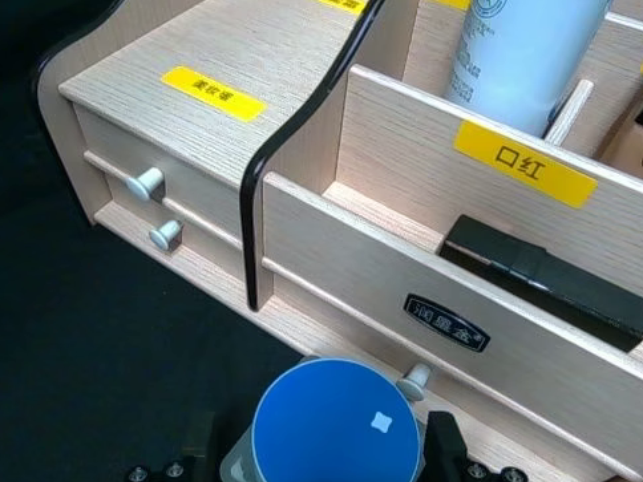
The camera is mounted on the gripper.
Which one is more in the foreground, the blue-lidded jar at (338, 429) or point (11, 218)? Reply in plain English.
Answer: Closer: the blue-lidded jar at (338, 429)
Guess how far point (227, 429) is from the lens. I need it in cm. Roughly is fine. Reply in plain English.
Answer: Roughly 21cm from the viewpoint.
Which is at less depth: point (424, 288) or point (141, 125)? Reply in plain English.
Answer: Pretty sure it's point (424, 288).
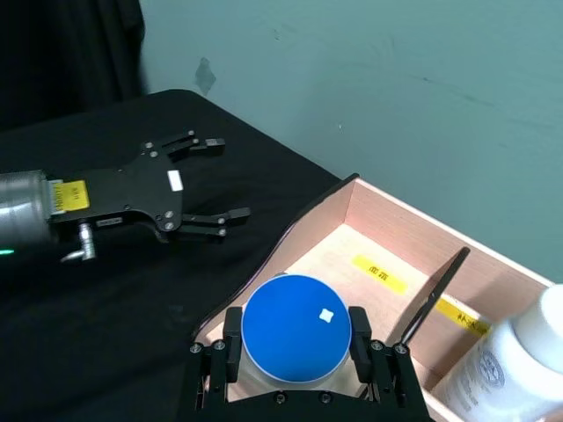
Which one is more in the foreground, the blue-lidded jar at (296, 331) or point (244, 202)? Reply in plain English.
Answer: Closer: the blue-lidded jar at (296, 331)
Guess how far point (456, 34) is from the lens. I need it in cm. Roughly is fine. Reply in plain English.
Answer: Roughly 35cm from the viewpoint.
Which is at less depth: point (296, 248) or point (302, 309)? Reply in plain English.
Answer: Pretty sure it's point (302, 309).
